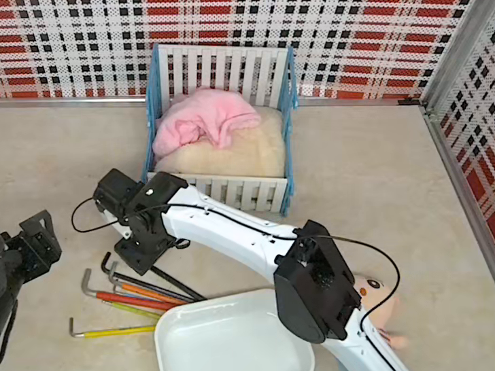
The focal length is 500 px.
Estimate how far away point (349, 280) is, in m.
0.621
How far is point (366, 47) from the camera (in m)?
1.175
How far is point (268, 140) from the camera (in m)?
1.039
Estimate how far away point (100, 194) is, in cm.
77.7
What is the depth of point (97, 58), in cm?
120.9
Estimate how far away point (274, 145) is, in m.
1.036
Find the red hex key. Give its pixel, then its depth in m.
(87, 274), 0.942 m
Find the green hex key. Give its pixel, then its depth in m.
(117, 306), 0.909 m
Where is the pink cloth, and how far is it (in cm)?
(210, 117), 98.3 cm
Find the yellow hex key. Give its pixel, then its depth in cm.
(131, 329), 87.4 cm
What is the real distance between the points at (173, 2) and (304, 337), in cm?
74.2
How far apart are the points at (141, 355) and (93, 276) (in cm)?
17.3
